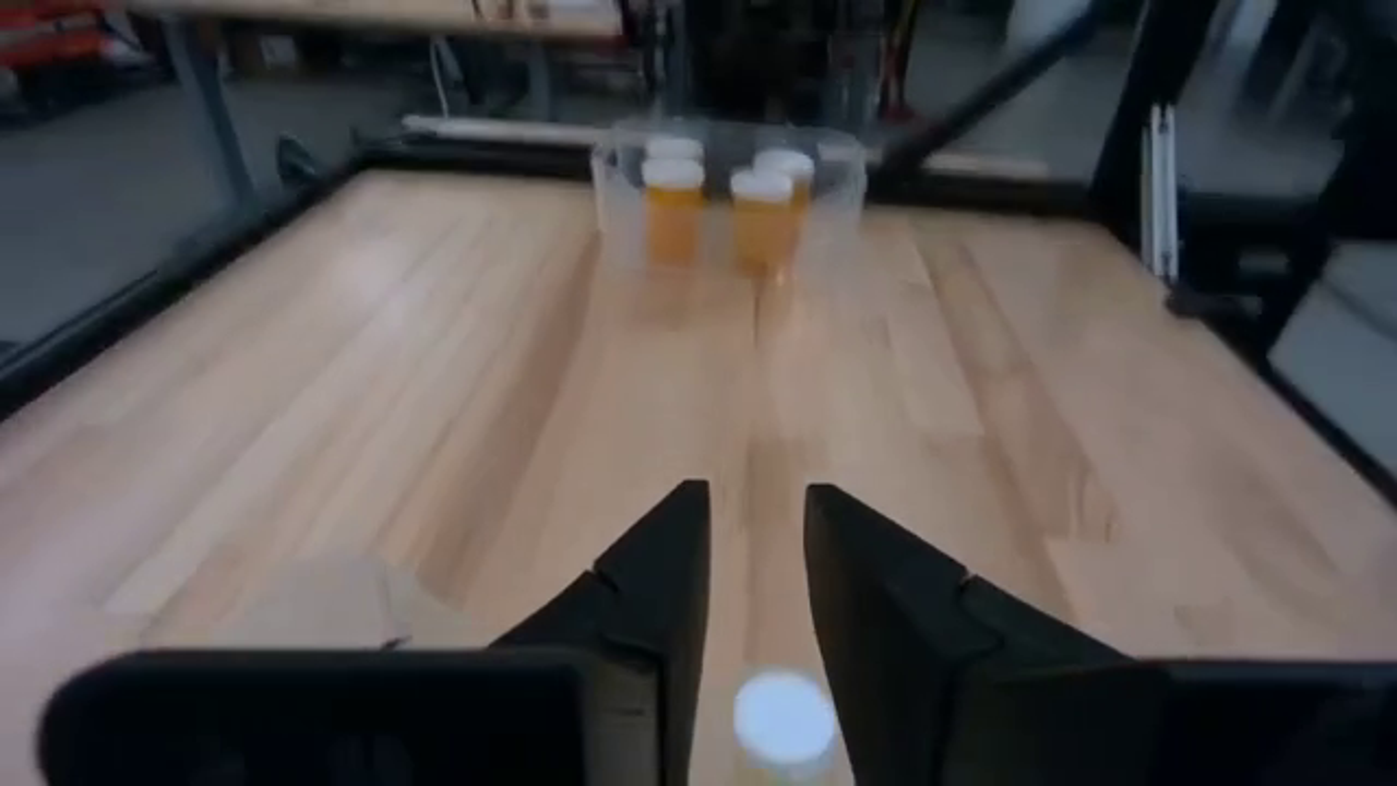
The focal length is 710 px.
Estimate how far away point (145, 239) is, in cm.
245.8
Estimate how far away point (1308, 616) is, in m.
0.30
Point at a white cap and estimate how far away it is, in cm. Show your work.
Pixel: (765, 186)
Endpoints: (730, 182), (793, 189)
Size in pixels = sqrt((793 - 730)^2 + (189 - 182)^2) = 63 px
Real size ≈ 4.5 cm
Distance from the camera = focal length * real size / size in pixels = 710 * 4.5 / 63 = 50.7 cm
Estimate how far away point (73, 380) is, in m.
0.38
